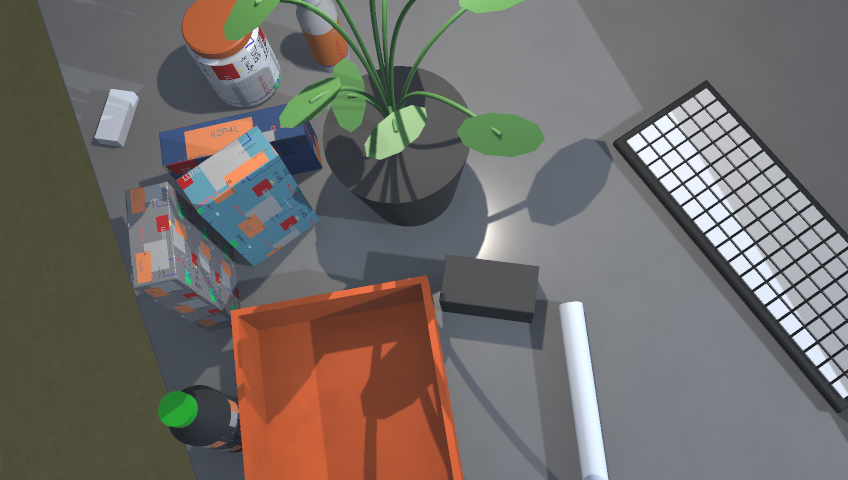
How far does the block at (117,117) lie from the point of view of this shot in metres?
0.949

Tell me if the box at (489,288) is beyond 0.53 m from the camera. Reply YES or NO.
YES

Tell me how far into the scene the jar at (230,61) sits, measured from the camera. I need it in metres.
0.858

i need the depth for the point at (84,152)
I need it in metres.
1.951

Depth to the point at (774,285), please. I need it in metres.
0.821

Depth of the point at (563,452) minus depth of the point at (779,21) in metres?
-0.127

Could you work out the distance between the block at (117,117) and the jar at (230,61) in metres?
0.187

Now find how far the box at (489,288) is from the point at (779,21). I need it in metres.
0.477

